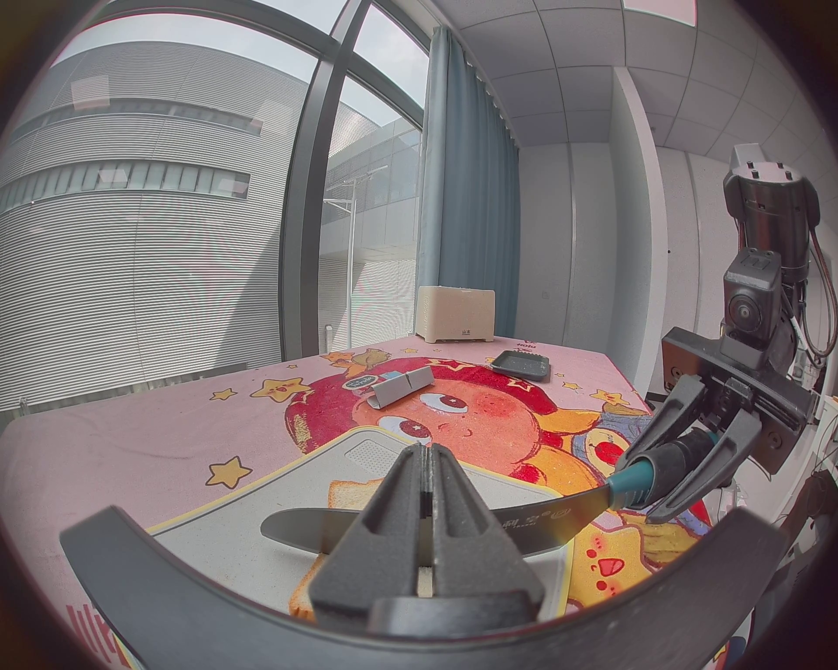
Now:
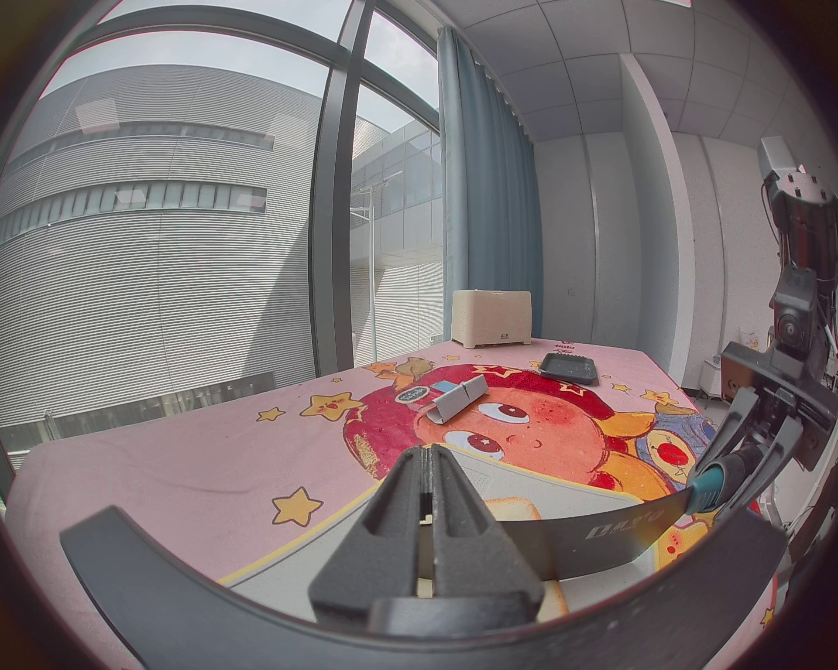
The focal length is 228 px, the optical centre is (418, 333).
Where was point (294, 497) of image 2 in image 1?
[229, 464]
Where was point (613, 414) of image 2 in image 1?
[556, 410]
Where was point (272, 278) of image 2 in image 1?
[248, 266]
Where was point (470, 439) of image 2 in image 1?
[403, 424]
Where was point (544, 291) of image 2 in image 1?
[519, 293]
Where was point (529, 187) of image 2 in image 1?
[510, 191]
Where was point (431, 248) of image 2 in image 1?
[406, 244]
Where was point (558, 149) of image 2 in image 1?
[543, 156]
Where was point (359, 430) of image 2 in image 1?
[301, 411]
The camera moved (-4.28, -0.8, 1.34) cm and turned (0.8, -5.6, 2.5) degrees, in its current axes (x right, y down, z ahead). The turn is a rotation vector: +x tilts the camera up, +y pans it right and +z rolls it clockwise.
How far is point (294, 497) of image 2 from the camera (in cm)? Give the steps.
Match in image 1: (229, 464)
Lens distortion: too large to triangulate
Depth ~ 13.4 cm
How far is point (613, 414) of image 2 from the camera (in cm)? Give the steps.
Match in image 1: (556, 410)
Lens distortion: too large to triangulate
Depth ~ 23.3 cm
